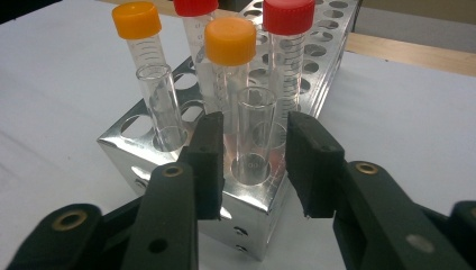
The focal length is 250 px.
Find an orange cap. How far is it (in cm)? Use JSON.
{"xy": [136, 19], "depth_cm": 11.1}
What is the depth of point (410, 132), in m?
0.22
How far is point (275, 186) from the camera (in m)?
0.11
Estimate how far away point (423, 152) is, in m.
0.21
